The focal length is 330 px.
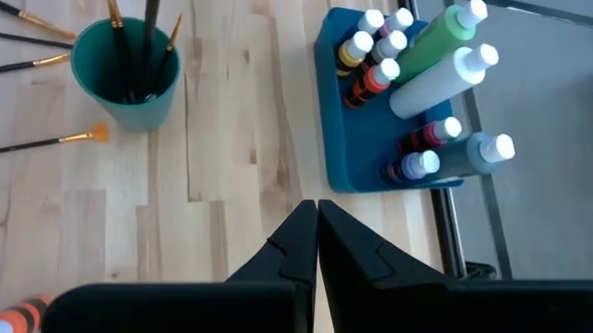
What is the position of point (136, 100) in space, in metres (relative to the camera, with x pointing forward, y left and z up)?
(0.341, 0.169, 0.070)

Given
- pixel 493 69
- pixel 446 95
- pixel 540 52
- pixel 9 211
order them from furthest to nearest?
pixel 540 52 → pixel 493 69 → pixel 446 95 → pixel 9 211

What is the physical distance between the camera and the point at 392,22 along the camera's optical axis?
1.415 ft

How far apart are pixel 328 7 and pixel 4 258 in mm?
524

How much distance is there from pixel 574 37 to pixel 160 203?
9.586 ft

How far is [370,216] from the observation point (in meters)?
0.47

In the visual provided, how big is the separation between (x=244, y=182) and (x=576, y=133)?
243.1 centimetres

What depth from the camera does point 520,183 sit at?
178.6 centimetres

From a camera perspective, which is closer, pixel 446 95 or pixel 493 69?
pixel 446 95

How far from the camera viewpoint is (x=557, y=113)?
2006 mm

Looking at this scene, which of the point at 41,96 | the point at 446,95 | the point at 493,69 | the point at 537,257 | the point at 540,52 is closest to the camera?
the point at 41,96

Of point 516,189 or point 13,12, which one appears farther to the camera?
point 516,189

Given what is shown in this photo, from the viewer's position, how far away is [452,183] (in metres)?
0.44

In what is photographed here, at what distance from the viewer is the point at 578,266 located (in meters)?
1.81

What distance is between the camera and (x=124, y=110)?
28.5 centimetres

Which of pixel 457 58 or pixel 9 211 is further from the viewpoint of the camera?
pixel 457 58

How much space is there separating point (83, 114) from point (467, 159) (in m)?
0.44

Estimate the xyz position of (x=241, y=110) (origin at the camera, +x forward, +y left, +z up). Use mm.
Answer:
(433, 74, 74)

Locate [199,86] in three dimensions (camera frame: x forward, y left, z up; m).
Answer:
(0.420, 0.126, 0.103)

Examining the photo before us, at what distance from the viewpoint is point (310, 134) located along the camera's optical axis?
0.46 meters

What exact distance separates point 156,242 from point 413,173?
0.32 m

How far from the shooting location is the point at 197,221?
15.26 inches

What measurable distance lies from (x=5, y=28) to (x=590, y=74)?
2991mm
